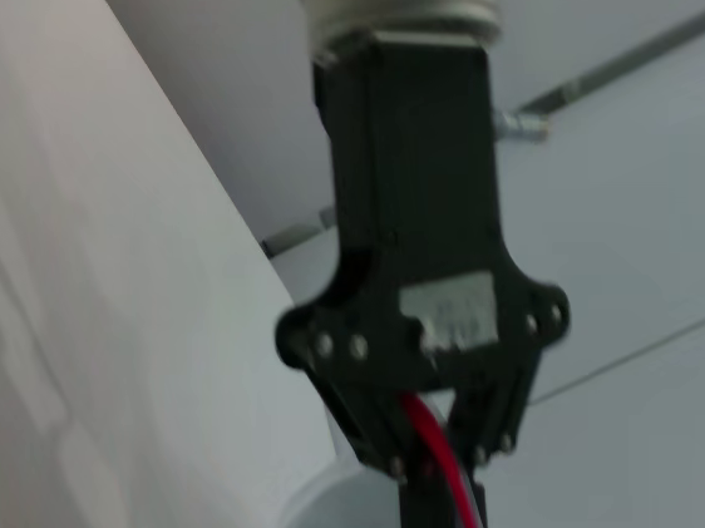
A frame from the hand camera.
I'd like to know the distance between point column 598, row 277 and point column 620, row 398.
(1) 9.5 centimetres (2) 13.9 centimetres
2
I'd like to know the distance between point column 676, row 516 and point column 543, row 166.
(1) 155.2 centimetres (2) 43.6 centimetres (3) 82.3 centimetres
2
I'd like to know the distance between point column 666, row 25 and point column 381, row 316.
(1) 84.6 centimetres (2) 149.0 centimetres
1
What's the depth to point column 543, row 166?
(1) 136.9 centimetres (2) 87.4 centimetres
2
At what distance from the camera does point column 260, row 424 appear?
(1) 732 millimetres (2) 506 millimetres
2
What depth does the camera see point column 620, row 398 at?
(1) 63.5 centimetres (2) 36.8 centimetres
1
